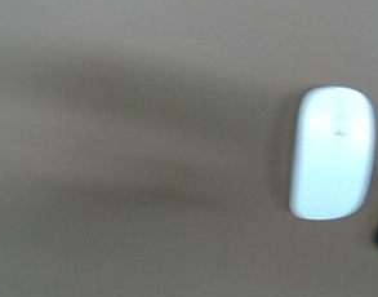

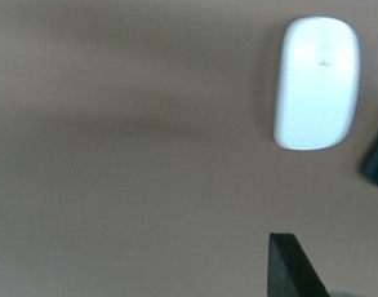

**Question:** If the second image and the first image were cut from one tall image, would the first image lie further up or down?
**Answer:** up

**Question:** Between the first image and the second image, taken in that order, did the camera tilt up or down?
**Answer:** down

